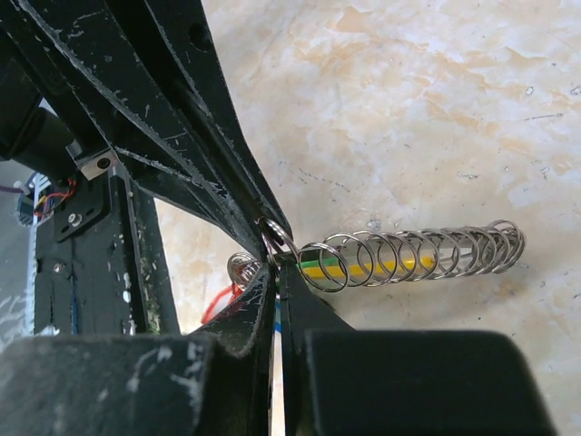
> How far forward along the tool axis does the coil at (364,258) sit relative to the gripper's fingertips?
Roughly 12 mm.
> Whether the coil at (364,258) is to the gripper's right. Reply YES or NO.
YES.
